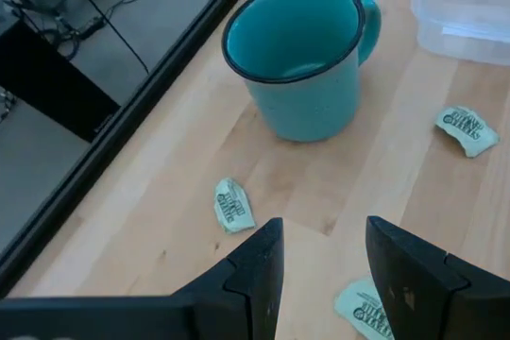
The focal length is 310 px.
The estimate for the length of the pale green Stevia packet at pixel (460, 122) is 47 mm.
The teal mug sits 299 mm from the camera.
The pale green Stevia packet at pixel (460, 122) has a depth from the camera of 264 mm.
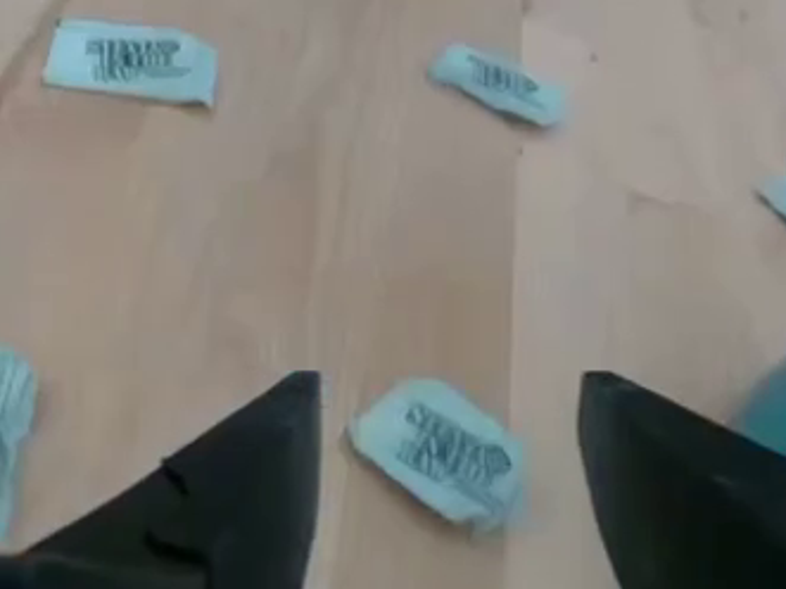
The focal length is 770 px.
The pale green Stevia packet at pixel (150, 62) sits 289 mm from the camera.
